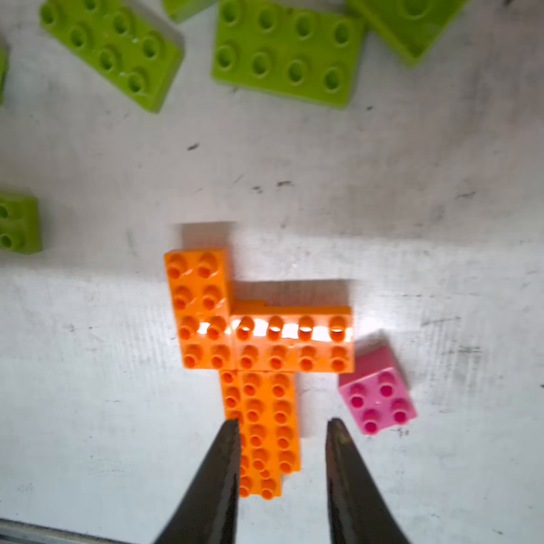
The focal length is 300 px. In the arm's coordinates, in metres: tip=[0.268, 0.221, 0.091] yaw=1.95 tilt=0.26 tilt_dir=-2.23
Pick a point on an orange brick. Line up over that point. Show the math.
Orange brick: at (283, 338)
Spot straight below the gripper: (300, 341)
Gap right in the image ≈ -0.009 m
Gap up in the image ≈ 0.001 m
Image right, in the arm's axes = (cos(yaw), sin(yaw)) = (cos(1.95), sin(1.95)) = (-0.370, 0.929)
Image up, in the arm's axes = (-sin(yaw), cos(yaw)) = (-0.929, -0.370)
Move = gap right × image right + gap up × image up = -0.009 × (-0.370, 0.929) + 0.001 × (-0.929, -0.370) = (0.002, -0.009) m
Target = tip + move = (0.268, 0.221) + (0.002, -0.009) = (0.270, 0.212) m
Distance to move = √(0.002² + (-0.009)²) = 0.009 m
Lined up already (within 0.02 m)? 0.009 < 0.02, so yes
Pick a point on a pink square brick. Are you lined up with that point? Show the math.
Pink square brick: at (373, 391)
Spot straight below the gripper: (300, 341)
Gap right in the image ≈ 0.038 m
Gap up in the image ≈ -0.026 m
Image right, in the arm's axes = (cos(yaw), sin(yaw)) = (cos(1.95), sin(1.95)) = (-0.370, 0.929)
Image up, in the arm's axes = (-sin(yaw), cos(yaw)) = (-0.929, -0.370)
Move = gap right × image right + gap up × image up = 0.038 × (-0.370, 0.929) + (-0.026) × (-0.929, -0.370) = (0.010, 0.045) m
Target = tip + move = (0.268, 0.221) + (0.010, 0.045) = (0.278, 0.266) m
Distance to move = √(0.010² + 0.045²) = 0.046 m
Lined up (within 0.02 m)? 0.046 ≥ 0.02, so no
